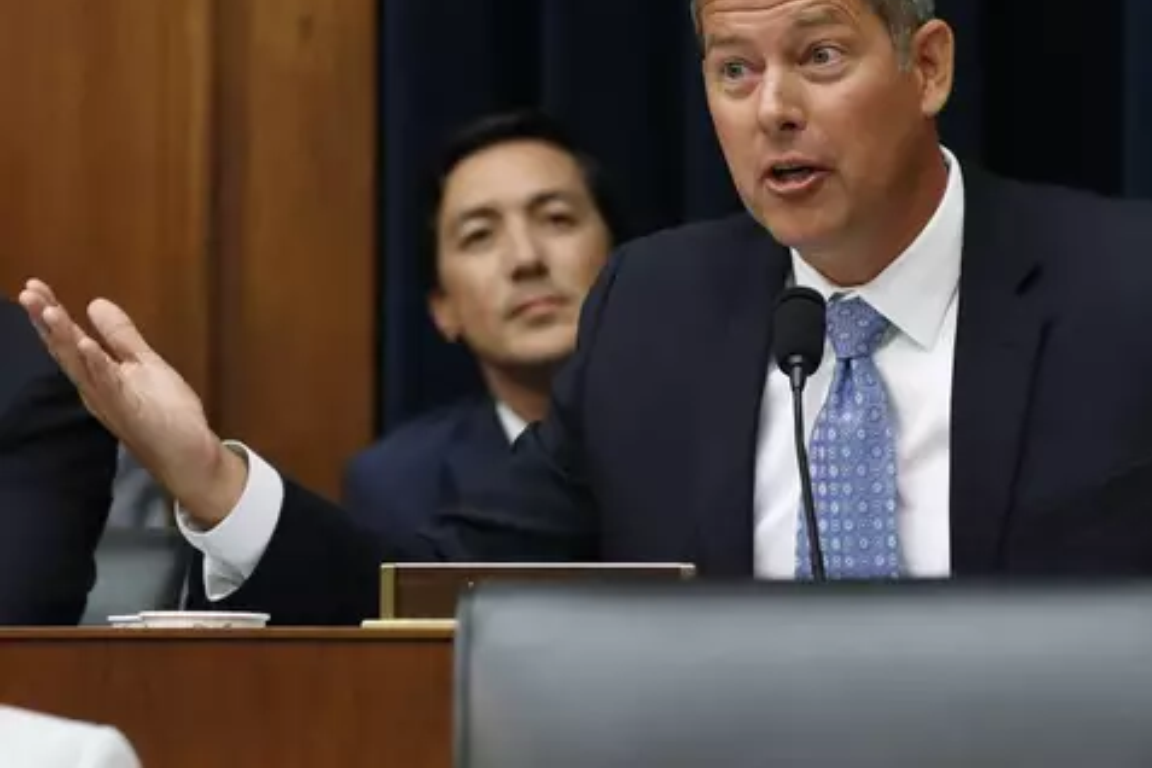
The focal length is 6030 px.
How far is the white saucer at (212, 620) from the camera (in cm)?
414.5
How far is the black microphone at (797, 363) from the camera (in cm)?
442.2
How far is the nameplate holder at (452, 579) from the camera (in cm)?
423.0
